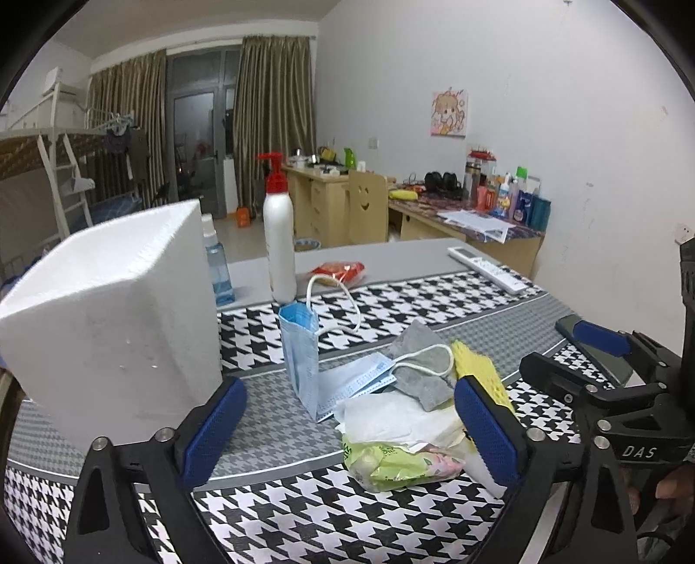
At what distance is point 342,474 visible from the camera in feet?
0.574

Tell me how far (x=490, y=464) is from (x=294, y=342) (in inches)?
6.11

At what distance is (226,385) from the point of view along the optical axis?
0.094m

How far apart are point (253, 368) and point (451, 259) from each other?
1.473 ft

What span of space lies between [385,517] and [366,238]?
122.6 centimetres

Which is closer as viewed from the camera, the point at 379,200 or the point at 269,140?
the point at 379,200

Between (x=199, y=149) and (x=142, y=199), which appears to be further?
(x=199, y=149)

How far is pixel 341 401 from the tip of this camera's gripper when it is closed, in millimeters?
101

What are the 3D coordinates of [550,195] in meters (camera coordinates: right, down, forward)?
(0.878, -0.470, 0.856)

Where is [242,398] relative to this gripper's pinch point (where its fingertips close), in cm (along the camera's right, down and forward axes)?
(-4.5, 0.6, -3.0)

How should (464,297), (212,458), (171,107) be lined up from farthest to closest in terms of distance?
(171,107) > (464,297) > (212,458)

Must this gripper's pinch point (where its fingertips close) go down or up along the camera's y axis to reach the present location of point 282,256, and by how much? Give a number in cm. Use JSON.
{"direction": "up", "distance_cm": 9.3}

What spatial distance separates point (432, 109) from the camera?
1309mm

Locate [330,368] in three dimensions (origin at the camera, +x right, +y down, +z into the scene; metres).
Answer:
(-0.020, 0.069, 0.272)

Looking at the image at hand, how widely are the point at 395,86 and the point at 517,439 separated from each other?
7.441 feet

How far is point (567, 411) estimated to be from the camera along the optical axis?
8.19 inches

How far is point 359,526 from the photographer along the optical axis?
13.8 centimetres

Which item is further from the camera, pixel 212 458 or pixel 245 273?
pixel 245 273

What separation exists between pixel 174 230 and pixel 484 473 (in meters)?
0.291

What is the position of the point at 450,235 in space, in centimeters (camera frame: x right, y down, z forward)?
(32.3, -21.2, 79.4)

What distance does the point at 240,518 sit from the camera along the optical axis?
13.3cm

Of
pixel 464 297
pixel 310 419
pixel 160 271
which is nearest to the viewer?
pixel 160 271

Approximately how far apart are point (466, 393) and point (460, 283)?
38.9cm

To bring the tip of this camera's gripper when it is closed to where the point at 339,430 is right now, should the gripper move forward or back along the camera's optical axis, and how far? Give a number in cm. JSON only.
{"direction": "forward", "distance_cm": 6.0}

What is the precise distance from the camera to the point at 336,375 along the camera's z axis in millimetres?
251

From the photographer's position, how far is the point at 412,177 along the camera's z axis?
1.711 m

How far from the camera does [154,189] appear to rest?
8.666ft
